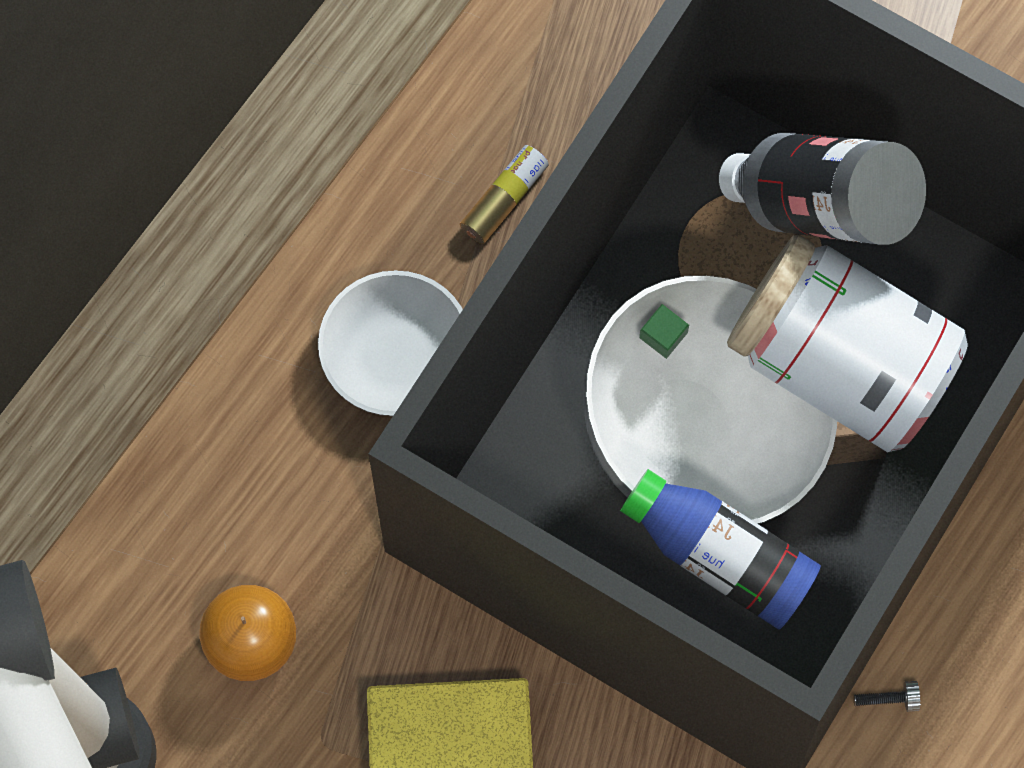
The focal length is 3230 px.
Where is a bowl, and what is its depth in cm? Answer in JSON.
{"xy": [700, 406], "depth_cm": 201.9}
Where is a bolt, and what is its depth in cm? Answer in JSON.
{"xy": [893, 697], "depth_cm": 202.7}
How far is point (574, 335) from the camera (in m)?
2.111
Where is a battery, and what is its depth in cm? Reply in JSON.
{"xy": [504, 194], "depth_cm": 212.3}
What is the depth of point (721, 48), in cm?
209.9
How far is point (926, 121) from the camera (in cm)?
202.0
